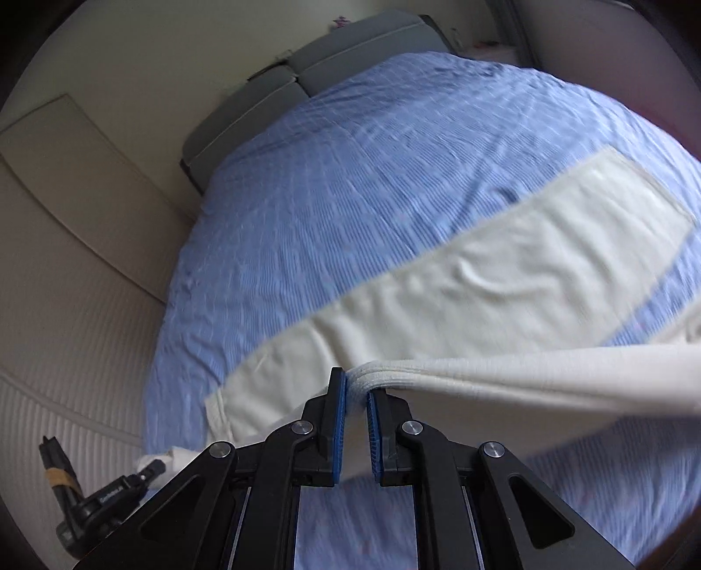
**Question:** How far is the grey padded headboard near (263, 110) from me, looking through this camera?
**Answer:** From the lens, the grey padded headboard near (263, 110) is about 1219 mm away.

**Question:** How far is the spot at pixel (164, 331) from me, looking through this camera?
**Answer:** From the lens, the spot at pixel (164, 331) is about 749 mm away.

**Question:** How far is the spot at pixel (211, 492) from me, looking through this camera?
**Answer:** From the lens, the spot at pixel (211, 492) is about 44 mm away.

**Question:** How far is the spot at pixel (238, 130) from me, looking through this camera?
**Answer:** From the lens, the spot at pixel (238, 130) is about 1269 mm away.

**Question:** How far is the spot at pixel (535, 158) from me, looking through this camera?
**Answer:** From the lens, the spot at pixel (535, 158) is about 365 mm away.

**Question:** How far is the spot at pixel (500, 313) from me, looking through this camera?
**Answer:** From the lens, the spot at pixel (500, 313) is about 282 mm away.

